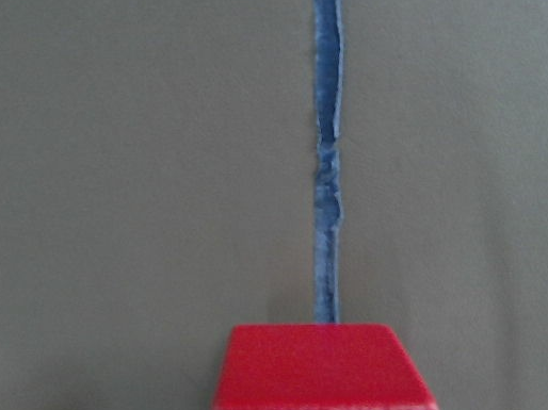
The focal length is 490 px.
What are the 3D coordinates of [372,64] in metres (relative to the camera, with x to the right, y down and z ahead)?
(0.031, -0.044, 0.155)

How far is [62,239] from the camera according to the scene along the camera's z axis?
0.163m

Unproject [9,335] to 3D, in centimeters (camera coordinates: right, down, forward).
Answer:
(-9.0, 4.5, 16.7)

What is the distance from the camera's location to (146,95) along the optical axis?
0.516 feet

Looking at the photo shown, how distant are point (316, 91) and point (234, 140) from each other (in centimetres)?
3.1

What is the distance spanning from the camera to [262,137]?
0.158 meters

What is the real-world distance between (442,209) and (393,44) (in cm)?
5.5

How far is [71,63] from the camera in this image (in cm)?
15.6

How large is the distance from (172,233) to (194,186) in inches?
0.68

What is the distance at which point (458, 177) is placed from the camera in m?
0.159

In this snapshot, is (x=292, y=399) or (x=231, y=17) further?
(x=231, y=17)

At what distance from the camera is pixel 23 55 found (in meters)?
0.156

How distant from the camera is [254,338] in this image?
0.127 m

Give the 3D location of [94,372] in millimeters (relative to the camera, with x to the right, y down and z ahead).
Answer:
(-61, 57, 169)

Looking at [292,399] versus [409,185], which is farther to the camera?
[409,185]

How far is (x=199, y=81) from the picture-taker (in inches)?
6.16

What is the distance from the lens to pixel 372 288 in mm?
164

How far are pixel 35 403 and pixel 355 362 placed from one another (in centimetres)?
12.0

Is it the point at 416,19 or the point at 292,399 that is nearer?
the point at 292,399

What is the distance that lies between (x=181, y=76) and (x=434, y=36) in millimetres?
81

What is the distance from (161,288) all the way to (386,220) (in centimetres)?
7.8
